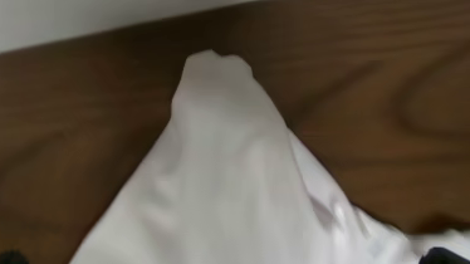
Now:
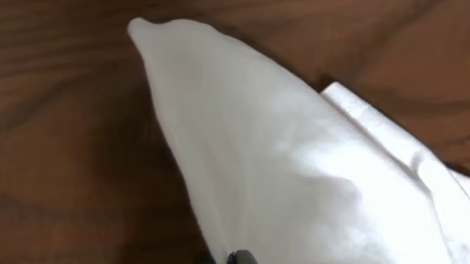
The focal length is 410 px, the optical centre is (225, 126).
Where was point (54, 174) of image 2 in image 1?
[49, 197]
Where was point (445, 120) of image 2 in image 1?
[349, 173]
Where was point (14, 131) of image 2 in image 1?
[24, 164]
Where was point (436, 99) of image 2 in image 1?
[343, 157]
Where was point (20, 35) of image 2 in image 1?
[36, 95]
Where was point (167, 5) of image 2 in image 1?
[144, 77]
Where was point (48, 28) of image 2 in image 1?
[56, 90]
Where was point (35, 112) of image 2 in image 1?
[41, 151]
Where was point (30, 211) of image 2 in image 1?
[29, 224]
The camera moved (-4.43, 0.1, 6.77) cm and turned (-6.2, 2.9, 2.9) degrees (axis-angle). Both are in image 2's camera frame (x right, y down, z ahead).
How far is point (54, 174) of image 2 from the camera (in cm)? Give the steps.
Same point in image 1: (49, 197)
Lens distortion: small
Without the rotation = (49, 197) rotated by (6.2, -2.9, -2.9) degrees = (29, 162)
Shift in x = 29 - 54 = -25 px
Pixels from centre = 29 - 225 = -196 px
Depth = (focal length · move right - pixels from centre · move ahead) / shift = (410 · (-4.43) - (-196) · 6.77) / (-25) = (-1816.3 - (-1326.92)) / (-25) = -489.38 / (-25) = 19.6 cm
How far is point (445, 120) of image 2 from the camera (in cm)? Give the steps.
Same point in image 1: (349, 173)
Lens distortion: small
Without the rotation = (349, 173) rotated by (6.2, -2.9, -2.9) degrees = (327, 122)
Shift in x = 327 - 445 = -118 px
Pixels from centre = 327 - 225 = 102 px
Depth = (focal length · move right - pixels from centre · move ahead) / shift = (410 · (-4.43) - 102 · 6.77) / (-118) = (-1816.3 - 690.54) / (-118) = -2506.84 / (-118) = 21.2 cm
